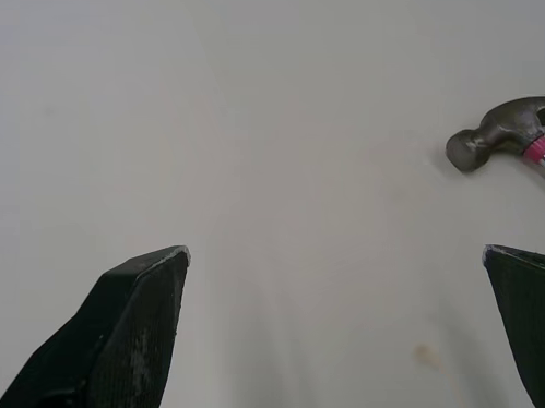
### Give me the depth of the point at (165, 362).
Looks like 85 mm.

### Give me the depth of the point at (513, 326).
Looks like 85 mm.

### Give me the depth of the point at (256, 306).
Looks like 185 mm.

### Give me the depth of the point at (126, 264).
Looks like 83 mm.

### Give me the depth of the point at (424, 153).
Looks like 216 mm.

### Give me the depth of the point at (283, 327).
Looks like 179 mm.

